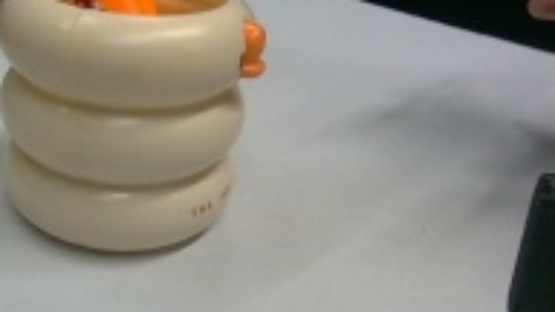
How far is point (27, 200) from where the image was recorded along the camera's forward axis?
0.24 meters

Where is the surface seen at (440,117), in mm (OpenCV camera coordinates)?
(104, -25, 446)

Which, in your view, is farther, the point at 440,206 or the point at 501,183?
the point at 501,183

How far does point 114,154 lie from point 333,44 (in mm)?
345

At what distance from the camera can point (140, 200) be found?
0.24 metres

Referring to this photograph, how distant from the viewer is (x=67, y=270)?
239mm

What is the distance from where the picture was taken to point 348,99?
0.44 m

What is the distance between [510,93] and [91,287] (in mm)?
372

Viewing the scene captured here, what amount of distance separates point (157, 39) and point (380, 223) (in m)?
0.15

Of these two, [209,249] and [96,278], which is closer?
[96,278]

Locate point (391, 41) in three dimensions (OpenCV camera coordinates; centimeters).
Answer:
(9.4, -9.8, 57.5)

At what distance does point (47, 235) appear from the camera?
25.5 centimetres

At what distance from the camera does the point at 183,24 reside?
219 millimetres

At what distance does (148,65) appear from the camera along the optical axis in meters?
0.21

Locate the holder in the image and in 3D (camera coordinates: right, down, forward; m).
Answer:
(117, 108), at (-0.058, -0.017, 0.221)

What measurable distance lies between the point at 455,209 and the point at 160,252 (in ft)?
0.52

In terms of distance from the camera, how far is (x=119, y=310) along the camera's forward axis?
0.23 meters

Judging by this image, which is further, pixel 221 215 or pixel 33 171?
pixel 221 215
